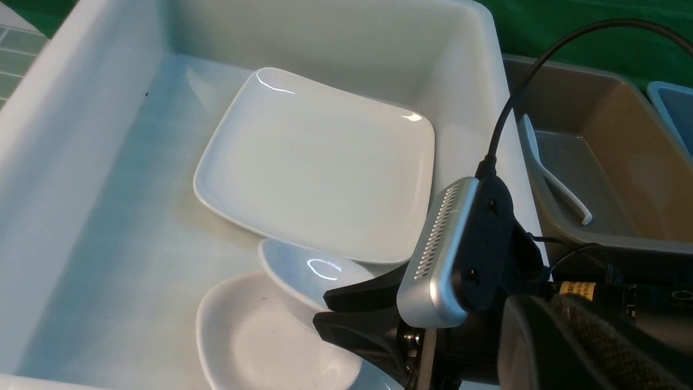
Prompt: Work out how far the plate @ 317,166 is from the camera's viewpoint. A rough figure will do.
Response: Approximately 56 cm.

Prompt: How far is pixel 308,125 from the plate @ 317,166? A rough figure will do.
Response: Approximately 6 cm.

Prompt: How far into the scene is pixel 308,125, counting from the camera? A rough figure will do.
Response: Approximately 60 cm.

